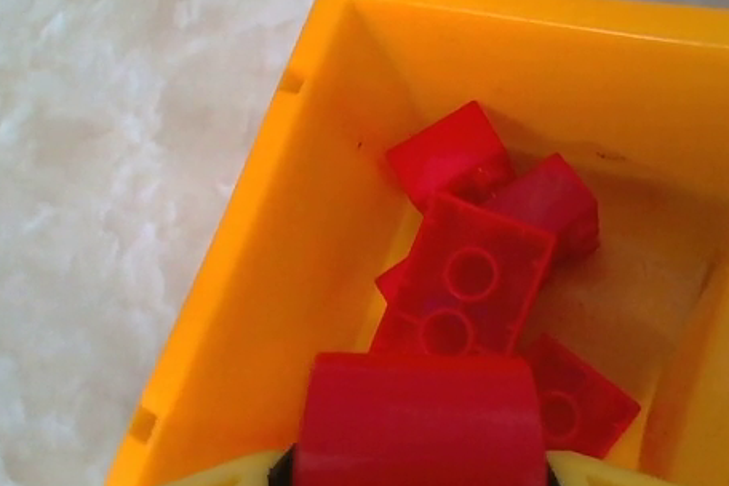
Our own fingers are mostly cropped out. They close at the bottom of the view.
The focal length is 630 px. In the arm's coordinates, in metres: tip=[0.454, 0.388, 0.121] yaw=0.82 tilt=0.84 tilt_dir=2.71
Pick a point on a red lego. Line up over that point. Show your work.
Red lego: at (419, 462)
Going straight down, the gripper lands at: (415, 482)
Gap right in the picture ≈ 0.006 m
Gap up in the picture ≈ 0.002 m
Picture right, in the arm's axes = (cos(yaw), sin(yaw)) = (cos(0.82), sin(0.82)) = (0.682, 0.731)
Picture up, in the arm's axes = (-sin(yaw), cos(yaw)) = (-0.731, 0.682)
Move = gap right × picture right + gap up × picture up = 0.006 × (0.682, 0.731) + 0.002 × (-0.731, 0.682) = (0.003, 0.006) m
Goal = tip + move = (0.454, 0.388) + (0.003, 0.006) = (0.457, 0.394) m
Distance to move = √(0.003² + 0.006²) = 0.007 m
Lined up to begin with (within 0.02 m)? 0.007 < 0.02, so yes
